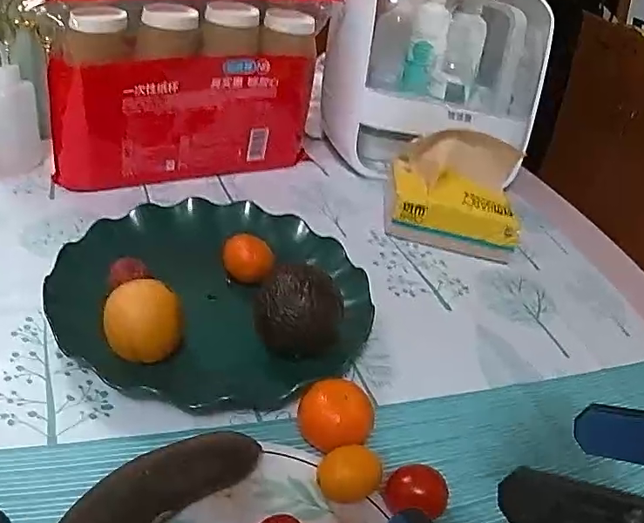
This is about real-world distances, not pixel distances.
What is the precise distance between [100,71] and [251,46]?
15.6cm

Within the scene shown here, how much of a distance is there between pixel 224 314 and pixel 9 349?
0.158m

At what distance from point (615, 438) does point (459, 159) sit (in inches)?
15.72

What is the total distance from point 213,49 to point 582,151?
207.3 cm

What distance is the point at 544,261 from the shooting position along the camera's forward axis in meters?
0.578

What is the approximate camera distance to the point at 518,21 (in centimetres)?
58.4

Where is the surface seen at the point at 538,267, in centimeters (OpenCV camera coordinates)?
(24.1, -0.4, 56.1)

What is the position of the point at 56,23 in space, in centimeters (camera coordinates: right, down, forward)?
(-22.0, -22.9, 41.0)

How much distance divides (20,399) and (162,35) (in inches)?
13.91

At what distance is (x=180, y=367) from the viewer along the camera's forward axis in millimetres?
336

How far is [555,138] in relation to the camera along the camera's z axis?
2245 mm

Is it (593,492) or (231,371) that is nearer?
(593,492)

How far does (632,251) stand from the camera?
197.1cm

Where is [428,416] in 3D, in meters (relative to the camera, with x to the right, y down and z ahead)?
(0.075, 0.101, 0.350)

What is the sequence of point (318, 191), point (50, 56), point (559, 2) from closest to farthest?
point (50, 56)
point (318, 191)
point (559, 2)

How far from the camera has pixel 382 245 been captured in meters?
0.525

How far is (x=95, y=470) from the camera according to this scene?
26.2 centimetres

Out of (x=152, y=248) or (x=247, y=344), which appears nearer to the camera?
(x=247, y=344)

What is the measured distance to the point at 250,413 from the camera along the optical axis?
12.61 inches

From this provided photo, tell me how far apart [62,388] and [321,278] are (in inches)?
7.22

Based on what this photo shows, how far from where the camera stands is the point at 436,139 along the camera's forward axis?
51.6 cm

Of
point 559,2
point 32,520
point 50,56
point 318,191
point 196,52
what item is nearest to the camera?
point 32,520

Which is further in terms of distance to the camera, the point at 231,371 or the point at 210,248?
the point at 210,248
